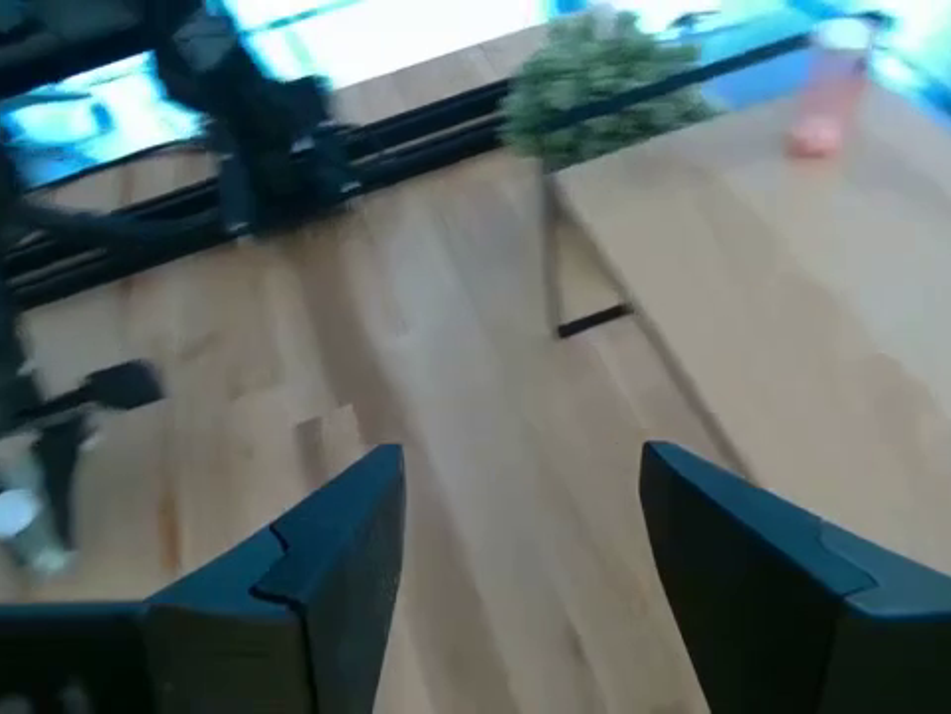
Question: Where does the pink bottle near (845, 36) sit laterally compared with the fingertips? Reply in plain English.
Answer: Laterally, the pink bottle near (845, 36) lies away from the gripper tips by 16.0 centimetres to the right.

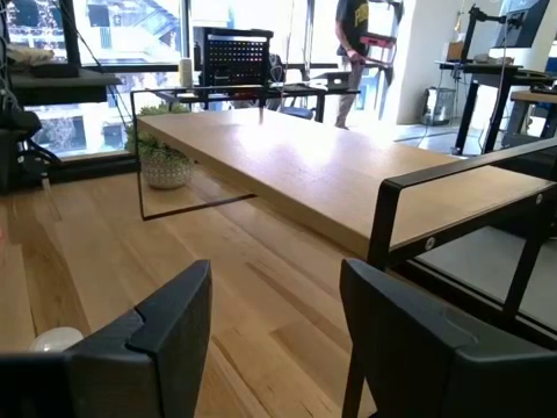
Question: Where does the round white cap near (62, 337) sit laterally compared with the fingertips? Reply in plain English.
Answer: Laterally, the round white cap near (62, 337) lies away from the gripper tips by 13.2 centimetres to the left.

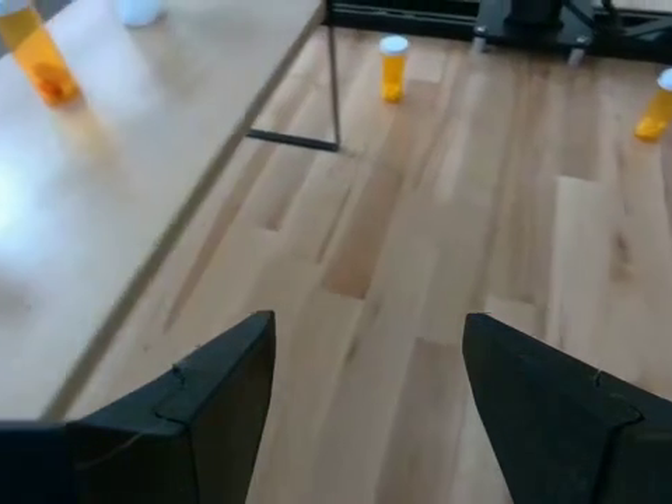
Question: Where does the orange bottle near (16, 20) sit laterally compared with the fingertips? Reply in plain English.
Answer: Laterally, the orange bottle near (16, 20) lies away from the gripper tips by 17.9 centimetres to the left.

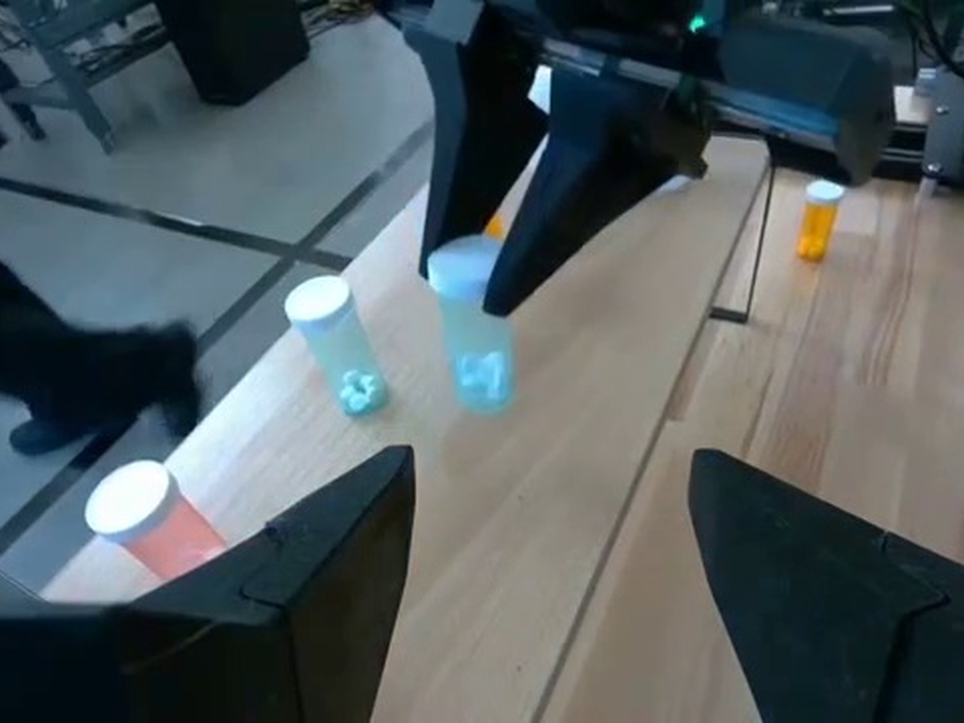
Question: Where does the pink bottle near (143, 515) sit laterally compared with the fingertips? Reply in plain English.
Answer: Laterally, the pink bottle near (143, 515) lies away from the gripper tips by 11.9 centimetres to the left.

